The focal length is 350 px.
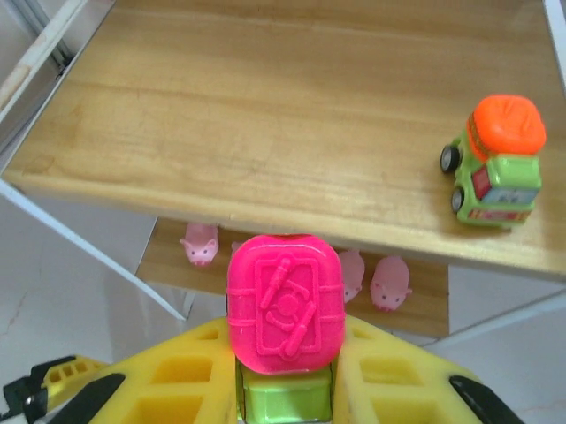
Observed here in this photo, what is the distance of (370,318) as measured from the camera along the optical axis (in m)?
0.307

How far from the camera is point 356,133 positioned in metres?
0.184

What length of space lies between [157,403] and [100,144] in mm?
161

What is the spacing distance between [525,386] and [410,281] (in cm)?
25.6

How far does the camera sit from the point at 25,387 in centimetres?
28.3

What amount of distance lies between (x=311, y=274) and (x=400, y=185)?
0.376 ft

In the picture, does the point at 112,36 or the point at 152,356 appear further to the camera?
the point at 112,36

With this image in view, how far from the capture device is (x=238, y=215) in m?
0.163

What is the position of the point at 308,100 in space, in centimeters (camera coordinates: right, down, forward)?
(1.5, -6.3, 19.5)

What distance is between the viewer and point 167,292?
18.94 inches

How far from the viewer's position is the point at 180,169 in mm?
175

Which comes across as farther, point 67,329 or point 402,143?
point 67,329

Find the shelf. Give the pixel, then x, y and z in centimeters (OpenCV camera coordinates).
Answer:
(264,133), at (-0.9, -4.2, 18.5)

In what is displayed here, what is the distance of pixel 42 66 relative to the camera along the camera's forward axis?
0.590 feet

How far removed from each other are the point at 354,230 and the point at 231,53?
0.448ft

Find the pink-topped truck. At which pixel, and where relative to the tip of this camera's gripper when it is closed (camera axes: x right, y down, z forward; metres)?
[286,304], offset (0.000, -0.016, -0.026)

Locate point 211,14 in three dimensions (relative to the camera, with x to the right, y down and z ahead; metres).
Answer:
(-0.047, -0.134, 0.233)

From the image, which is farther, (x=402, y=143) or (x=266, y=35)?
(x=266, y=35)

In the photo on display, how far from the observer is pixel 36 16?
25.63 inches
